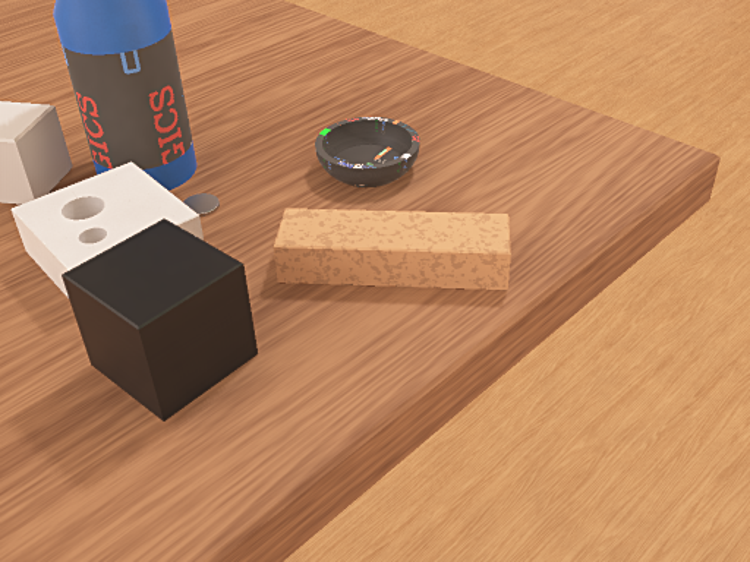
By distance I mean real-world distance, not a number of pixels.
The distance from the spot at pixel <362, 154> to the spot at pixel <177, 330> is 7 inches.
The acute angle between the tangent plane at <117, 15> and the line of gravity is 26 deg.
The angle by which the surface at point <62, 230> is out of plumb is 90 deg.
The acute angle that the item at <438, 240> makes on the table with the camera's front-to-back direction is 84 deg.
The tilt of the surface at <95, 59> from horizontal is 89 deg.
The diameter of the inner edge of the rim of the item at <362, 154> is 2 inches.
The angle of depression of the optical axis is 39 deg.
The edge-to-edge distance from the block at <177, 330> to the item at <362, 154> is 4 inches.
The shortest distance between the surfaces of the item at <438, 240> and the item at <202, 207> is 2 inches.
